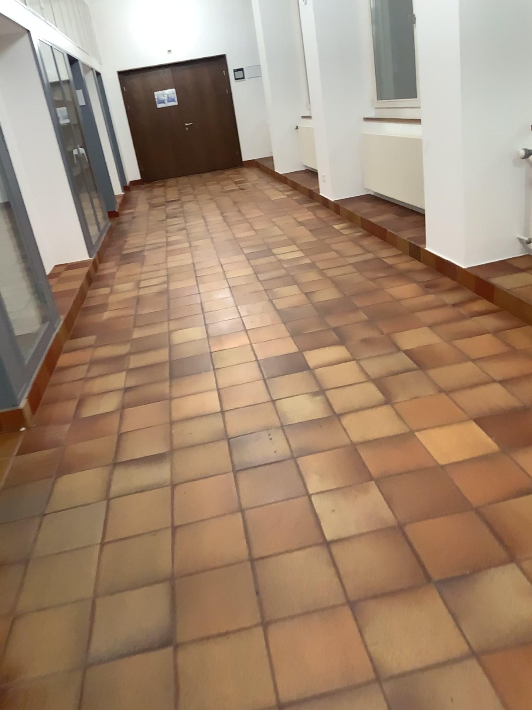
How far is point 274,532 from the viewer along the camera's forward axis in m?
1.97

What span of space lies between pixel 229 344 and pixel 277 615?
2063 millimetres

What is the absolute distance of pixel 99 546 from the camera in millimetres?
2041

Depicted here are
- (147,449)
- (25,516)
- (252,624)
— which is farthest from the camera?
(147,449)

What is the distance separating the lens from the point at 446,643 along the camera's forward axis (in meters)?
1.49

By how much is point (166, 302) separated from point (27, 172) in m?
1.65

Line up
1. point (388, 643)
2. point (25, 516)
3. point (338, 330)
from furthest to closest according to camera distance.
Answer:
point (338, 330), point (25, 516), point (388, 643)

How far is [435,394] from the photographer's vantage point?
8.63ft

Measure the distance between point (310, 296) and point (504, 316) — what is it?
1321 mm

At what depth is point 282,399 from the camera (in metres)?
2.81

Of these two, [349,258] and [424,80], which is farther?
[349,258]

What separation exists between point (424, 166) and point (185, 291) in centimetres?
199

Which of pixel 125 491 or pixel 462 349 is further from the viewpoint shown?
pixel 462 349

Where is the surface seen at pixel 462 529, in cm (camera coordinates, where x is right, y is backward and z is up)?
(62, -185, -57)

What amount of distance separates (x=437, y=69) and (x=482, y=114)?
1.34 feet

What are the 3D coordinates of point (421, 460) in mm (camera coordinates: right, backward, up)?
(587, -2213, -425)

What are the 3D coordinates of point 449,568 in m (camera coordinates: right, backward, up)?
(0.53, -1.71, -0.64)

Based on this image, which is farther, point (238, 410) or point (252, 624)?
point (238, 410)

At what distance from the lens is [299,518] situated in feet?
6.61

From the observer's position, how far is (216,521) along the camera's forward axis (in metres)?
2.07

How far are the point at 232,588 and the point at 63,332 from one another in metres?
2.84

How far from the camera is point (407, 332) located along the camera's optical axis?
10.8ft

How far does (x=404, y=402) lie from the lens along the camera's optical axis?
261cm
